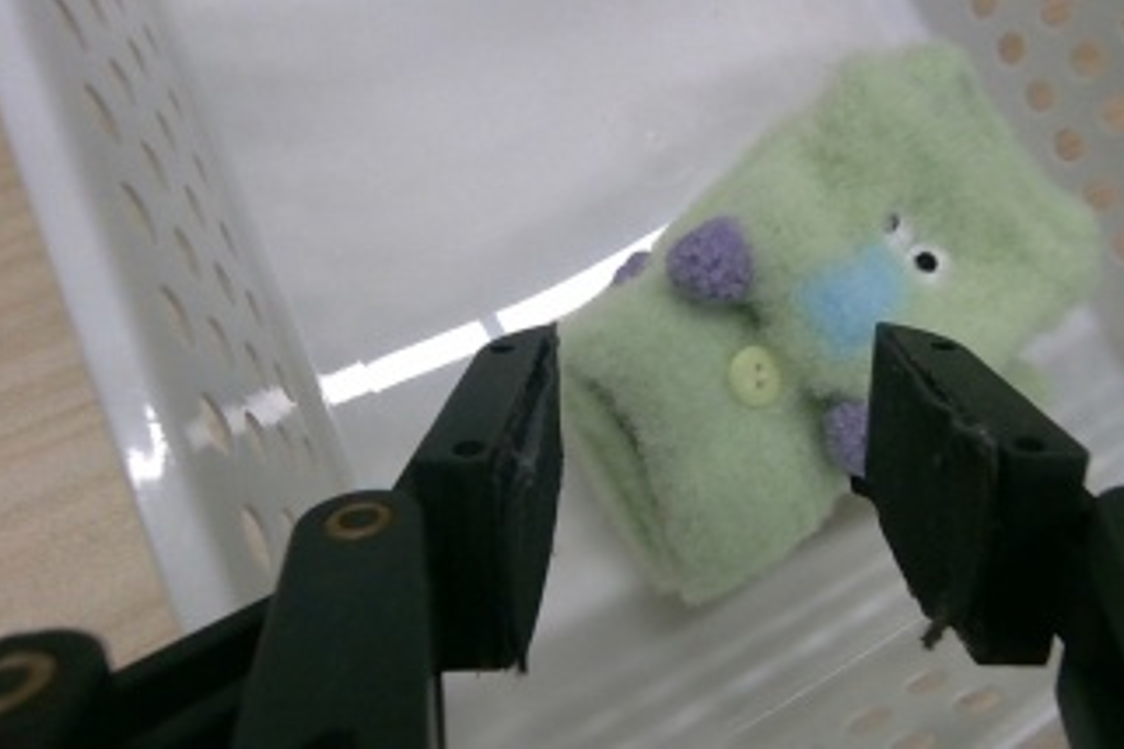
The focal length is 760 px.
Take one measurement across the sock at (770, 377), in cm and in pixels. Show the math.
True size ≈ 11.8 cm
Edges: (604, 513), (1036, 161)
Size in pixels = √((1036 − 604)² + (513 − 161)²) = 557 px
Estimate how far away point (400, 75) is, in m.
0.185
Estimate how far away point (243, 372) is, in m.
0.120
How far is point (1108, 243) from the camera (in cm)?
20.1
